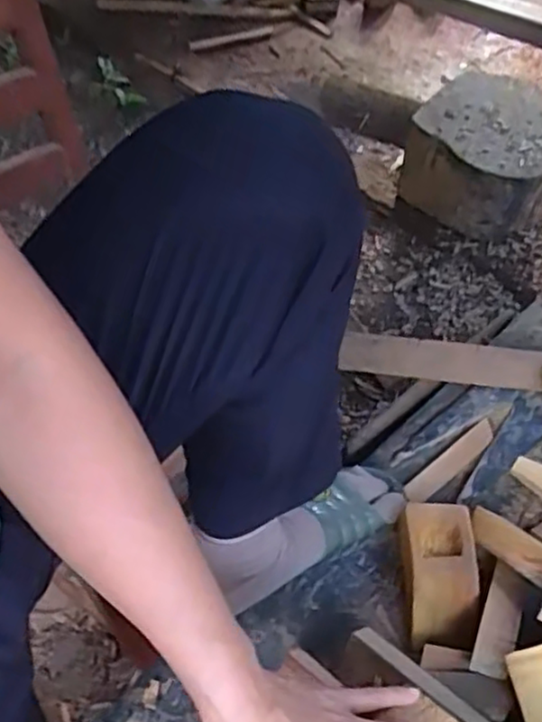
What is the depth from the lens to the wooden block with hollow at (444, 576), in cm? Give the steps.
Opposite edges: (433, 503), (449, 647)
Real size across the view ≈ 14.4 cm
Apparent size = √((449 − 433)² + (647 − 503)²) = 145 px
Focal length ≈ 690 px
Distance = focal length × real size ÷ apparent size = 690 × 14.4 ÷ 145 = 68.5 cm
